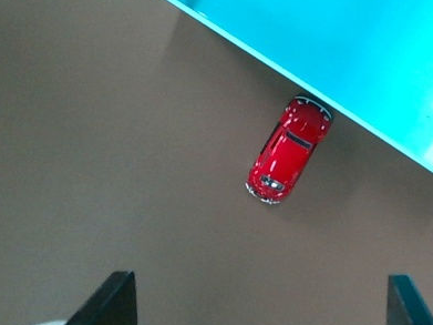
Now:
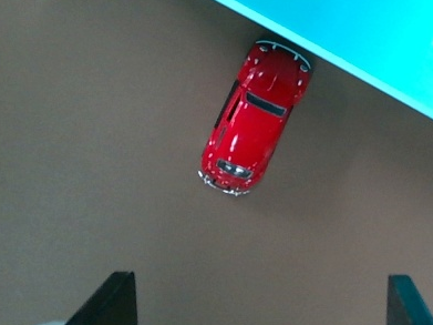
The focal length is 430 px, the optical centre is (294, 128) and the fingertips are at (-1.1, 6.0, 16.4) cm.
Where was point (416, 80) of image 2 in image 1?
[407, 133]
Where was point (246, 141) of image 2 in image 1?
[282, 164]
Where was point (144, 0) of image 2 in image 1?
[223, 64]
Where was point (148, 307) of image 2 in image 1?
[191, 288]
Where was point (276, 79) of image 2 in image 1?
[306, 123]
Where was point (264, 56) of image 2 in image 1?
[299, 107]
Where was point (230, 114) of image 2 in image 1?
[272, 144]
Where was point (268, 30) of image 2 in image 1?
[304, 90]
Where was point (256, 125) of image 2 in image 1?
[290, 154]
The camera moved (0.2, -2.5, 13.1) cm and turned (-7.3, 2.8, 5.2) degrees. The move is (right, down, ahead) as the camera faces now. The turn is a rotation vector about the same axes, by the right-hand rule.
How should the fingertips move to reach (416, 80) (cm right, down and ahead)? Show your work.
Same point in image 1: (407, 133)
Lens distortion: small
Without the rotation = (407, 133) rotated by (7.3, -2.8, -5.2) degrees = (383, 69)
Disparity in x = 383 - 416 = -33 px
Pixels from centre = 383 - 294 = 89 px
Depth = (focal length * move right - pixels from centre * move ahead) / disparity = (430 * 0.2 - 89 * 13.1) / (-33) = (86 - 1165.9) / (-33) = -1079.9 / (-33) = 32.7 cm
Right of the camera = (x - centre x) * depth / focal length = (416 - 294) * 32.7 / 430 = 9.3 cm
Down from the camera = (y - centre y) * depth / focal length = (80 - 128) * 32.7 / 430 = -3.7 cm
Offset = (right, down, depth) - fingertips = (9.3, -3.7, 32.7) - (-1.1, 6.0, 16.4) = (10.4, -9.7, 16.3) cm
Between the fingers? no
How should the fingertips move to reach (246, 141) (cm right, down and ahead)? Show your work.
Same point in image 1: (282, 164)
Lens distortion: small
Without the rotation = (282, 164) rotated by (7.3, -2.8, -5.2) degrees = (262, 111)
Disparity in y = 111 - 141 = -30 px
Pixels from centre = 111 - 128 = -17 px
Depth = (focal length * move down - pixels from centre * move ahead) / disparity = (430 * (-2.5) - (-17) * 13.1) / (-30) = (-1075 - (-222.7)) / (-30) = -852.3 / (-30) = 28.4 cm
Right of the camera = (x - centre x) * depth / focal length = (246 - 294) * 28.4 / 430 = -3.2 cm
Down from the camera = (y - centre y) * depth / focal length = (141 - 128) * 28.4 / 430 = 0.9 cm
Offset = (right, down, depth) - fingertips = (-3.2, 0.9, 28.4) - (-1.1, 6.0, 16.4) = (-2.1, -5.1, 12.0) cm
Between the fingers? no
